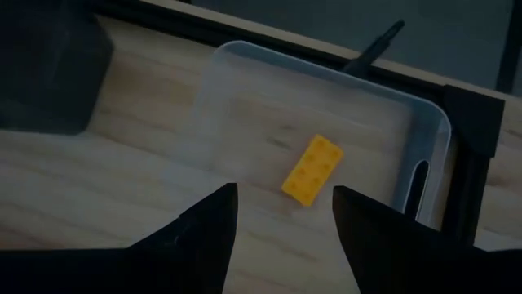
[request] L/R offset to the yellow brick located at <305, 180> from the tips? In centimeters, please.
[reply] right 2.9
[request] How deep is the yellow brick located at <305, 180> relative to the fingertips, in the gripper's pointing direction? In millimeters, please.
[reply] 132
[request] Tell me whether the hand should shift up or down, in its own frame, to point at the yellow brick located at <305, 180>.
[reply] down
